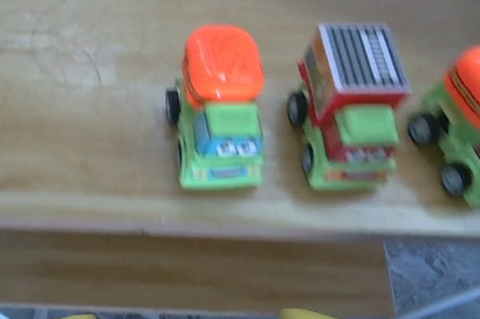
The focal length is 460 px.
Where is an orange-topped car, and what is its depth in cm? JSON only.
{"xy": [212, 109], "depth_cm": 14.6}
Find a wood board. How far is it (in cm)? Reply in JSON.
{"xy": [54, 269], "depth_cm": 32.0}
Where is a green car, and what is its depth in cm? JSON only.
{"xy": [220, 134], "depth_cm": 14.5}
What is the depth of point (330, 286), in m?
0.327
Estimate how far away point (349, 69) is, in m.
0.150
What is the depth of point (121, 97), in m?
0.183
